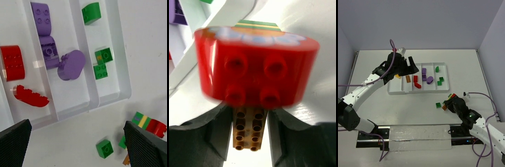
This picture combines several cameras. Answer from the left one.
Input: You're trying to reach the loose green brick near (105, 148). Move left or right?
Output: I'd say right.
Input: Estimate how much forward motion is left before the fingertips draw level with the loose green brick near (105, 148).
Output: The loose green brick near (105, 148) is 104 millimetres ahead.
